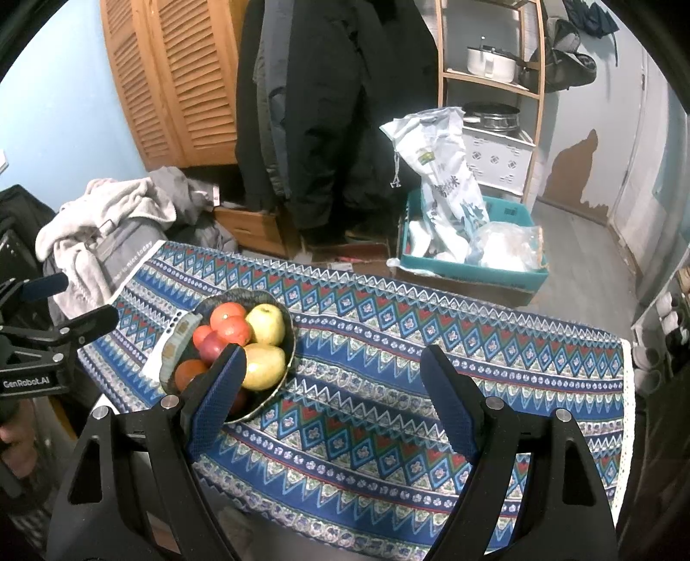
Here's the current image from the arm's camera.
### Does the bowl seen at (283, 319) appear closer to the camera than the point at (121, 303) in this picture? Format: JSON
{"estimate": true}

### how far away is the bowl seen at (283, 319) from the point at (123, 247)
I need it in millimeters. Format: JSON
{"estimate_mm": 526}

### Give me the depth of the point at (295, 57). I need it in millimeters. Format: JSON
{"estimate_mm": 413}

### How far does the point at (518, 402) lie from the point of view of this shot (millimeters)? Format: JSON
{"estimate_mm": 296}

### Quick one: the point at (536, 276) nearer the lens than the point at (123, 247)? Format: JSON
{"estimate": true}

### Out of the point at (180, 382) and the point at (280, 248), which is closer in? Format: JSON
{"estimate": "point at (180, 382)"}

